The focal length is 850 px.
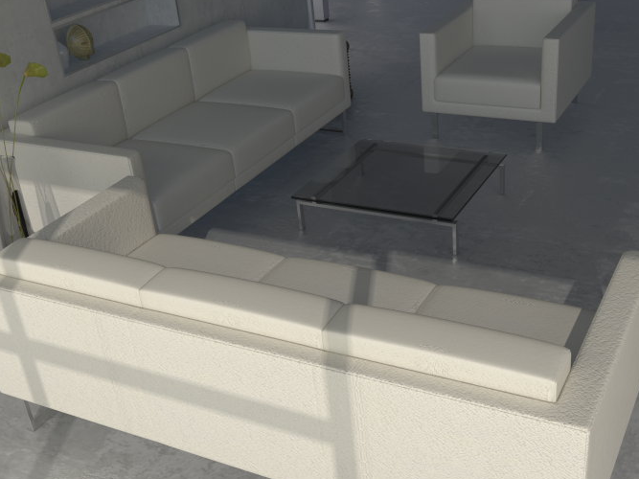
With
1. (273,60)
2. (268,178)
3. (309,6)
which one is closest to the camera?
(268,178)

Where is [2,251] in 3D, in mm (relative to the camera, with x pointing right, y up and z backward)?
(-958, -37, -2588)

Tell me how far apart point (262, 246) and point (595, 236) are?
1.46 metres

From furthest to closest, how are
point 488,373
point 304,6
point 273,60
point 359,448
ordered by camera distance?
point 304,6, point 273,60, point 359,448, point 488,373

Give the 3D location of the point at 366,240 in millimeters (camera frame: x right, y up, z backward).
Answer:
(211, -7, -3805)

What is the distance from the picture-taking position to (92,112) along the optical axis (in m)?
3.96

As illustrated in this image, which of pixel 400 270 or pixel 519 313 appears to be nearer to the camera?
pixel 519 313

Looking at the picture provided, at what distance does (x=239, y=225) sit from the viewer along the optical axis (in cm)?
407

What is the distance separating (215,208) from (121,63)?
915 mm

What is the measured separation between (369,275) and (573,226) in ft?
4.46

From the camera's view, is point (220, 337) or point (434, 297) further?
point (434, 297)

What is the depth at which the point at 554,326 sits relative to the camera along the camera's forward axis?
7.95ft

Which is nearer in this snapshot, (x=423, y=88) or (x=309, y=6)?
(x=423, y=88)

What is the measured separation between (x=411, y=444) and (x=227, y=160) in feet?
7.24

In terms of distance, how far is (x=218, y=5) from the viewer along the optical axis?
16.7ft

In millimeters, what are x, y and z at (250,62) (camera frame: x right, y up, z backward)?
(-406, 1040, -5058)

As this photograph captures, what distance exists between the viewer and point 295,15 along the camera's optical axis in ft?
19.2

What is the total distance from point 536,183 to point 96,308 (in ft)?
8.27

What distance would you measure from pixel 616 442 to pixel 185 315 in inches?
46.3

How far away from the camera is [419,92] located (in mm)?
5545

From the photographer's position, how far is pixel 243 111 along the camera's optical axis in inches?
172

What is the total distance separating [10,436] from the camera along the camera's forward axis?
9.27 ft

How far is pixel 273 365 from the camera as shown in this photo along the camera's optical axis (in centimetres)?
209
